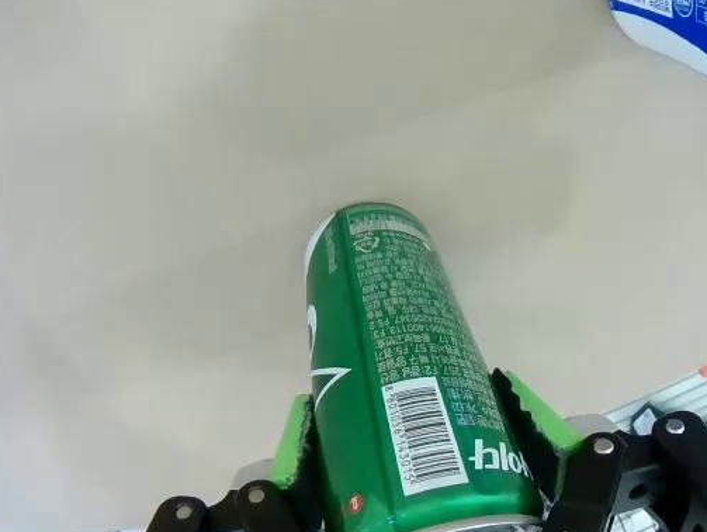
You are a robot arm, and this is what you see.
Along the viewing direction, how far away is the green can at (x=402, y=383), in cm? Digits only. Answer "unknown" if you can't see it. 11.2
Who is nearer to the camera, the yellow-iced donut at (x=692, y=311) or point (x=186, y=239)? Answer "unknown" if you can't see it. unknown
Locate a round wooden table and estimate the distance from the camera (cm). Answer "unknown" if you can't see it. unknown
